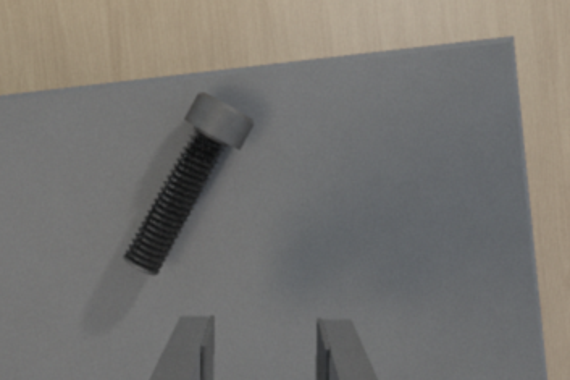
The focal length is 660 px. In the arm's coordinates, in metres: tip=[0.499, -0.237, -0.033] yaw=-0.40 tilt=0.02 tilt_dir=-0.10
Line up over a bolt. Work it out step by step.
Bolt: at (186, 180)
Going straight down, the gripper lands at: (263, 302)
Offset right in the image ≈ -0.023 m
Offset up in the image ≈ 0.038 m
Image right, in the arm's axes = (cos(yaw), sin(yaw)) = (cos(-0.40), sin(-0.40)) = (0.921, -0.389)
Image up, in the arm's axes = (-sin(yaw), cos(yaw)) = (0.389, 0.921)
Move = offset right × image right + offset up × image up = -0.023 × (0.921, -0.389) + 0.038 × (0.389, 0.921) = (-0.006, 0.044) m
New position = tip + move = (0.499, -0.237) + (-0.006, 0.044) = (0.493, -0.193) m
Length of the move = √((-0.006)² + 0.044²) = 0.044 m
Lined up to begin with (within 0.02 m)? 0.044 ≥ 0.02, so no
